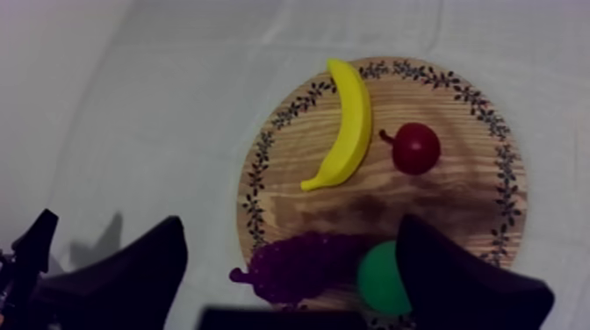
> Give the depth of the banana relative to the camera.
337 millimeters
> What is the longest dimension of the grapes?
122 millimeters
